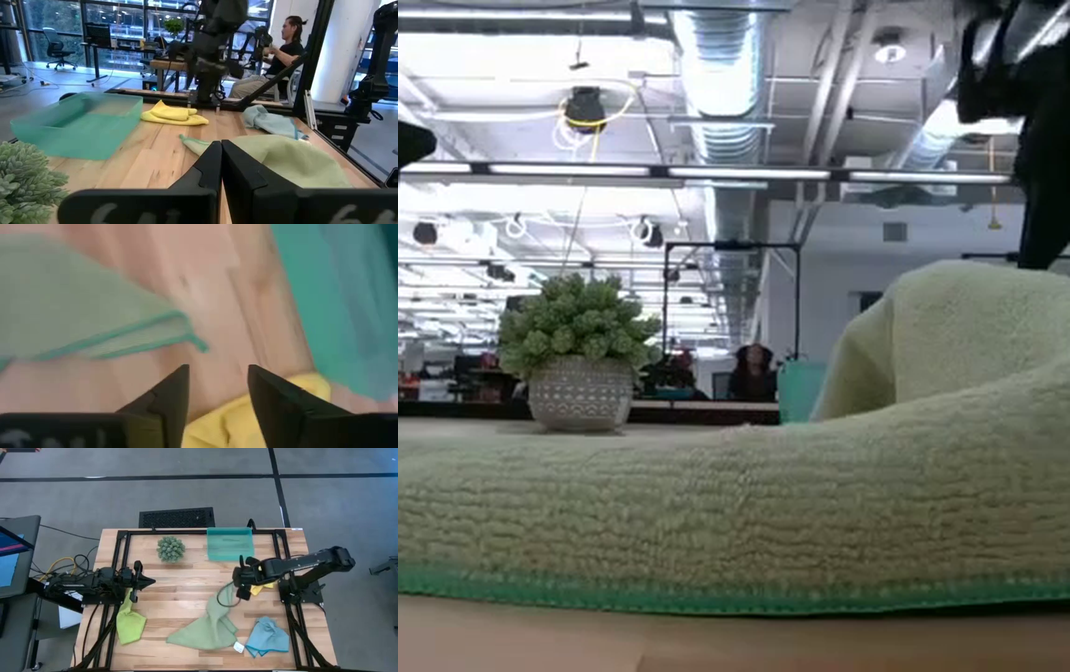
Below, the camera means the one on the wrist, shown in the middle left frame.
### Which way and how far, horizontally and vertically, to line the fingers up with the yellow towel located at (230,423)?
0.9 inches right and 4.4 inches down

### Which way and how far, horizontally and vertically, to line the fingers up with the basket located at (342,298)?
7.1 inches right and 0.4 inches up

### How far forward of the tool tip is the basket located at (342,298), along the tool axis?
approximately 6.8 inches

